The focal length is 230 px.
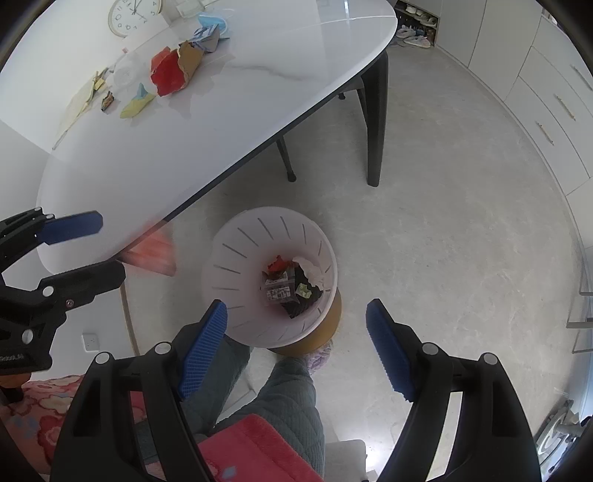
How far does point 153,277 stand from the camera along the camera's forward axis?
1038mm

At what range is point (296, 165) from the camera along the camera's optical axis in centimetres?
102.4

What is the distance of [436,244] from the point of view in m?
0.822

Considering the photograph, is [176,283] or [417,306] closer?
[417,306]

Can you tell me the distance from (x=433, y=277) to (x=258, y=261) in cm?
68.8

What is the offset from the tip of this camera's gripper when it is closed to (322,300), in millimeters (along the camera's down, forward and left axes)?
(89, 368, -57)

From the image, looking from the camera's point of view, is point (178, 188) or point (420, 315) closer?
point (178, 188)

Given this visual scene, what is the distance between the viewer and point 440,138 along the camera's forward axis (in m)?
0.925

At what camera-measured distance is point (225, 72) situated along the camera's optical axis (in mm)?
230

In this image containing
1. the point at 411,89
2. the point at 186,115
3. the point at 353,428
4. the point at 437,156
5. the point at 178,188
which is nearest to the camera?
the point at 178,188

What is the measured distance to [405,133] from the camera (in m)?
0.966

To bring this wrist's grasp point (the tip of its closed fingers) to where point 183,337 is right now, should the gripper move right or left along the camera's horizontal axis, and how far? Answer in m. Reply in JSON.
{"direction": "left", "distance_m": 0.046}

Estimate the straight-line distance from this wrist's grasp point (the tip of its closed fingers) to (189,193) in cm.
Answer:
14.0

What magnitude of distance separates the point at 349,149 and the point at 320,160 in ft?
0.512

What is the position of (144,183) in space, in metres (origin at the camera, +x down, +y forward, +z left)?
(-0.066, 0.205, 0.166)

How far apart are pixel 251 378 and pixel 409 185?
1.089m

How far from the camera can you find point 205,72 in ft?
0.796

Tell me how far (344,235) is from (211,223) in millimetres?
613

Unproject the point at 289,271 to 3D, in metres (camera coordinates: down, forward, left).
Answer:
(0.071, 0.583, 0.017)

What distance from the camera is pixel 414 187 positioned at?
0.895 metres

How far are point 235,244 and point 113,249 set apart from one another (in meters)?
0.293

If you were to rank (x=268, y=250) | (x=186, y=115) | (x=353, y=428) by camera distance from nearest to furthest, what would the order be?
(x=186, y=115) → (x=268, y=250) → (x=353, y=428)

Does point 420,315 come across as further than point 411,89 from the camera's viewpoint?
No

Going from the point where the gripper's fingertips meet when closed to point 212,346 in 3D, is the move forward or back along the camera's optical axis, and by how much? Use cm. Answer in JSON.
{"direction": "back", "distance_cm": 3.8}

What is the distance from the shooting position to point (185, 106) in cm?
22.6

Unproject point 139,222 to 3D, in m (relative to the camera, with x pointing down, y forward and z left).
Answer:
(-0.022, 0.192, 0.159)

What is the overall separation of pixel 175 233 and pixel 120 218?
3.162ft
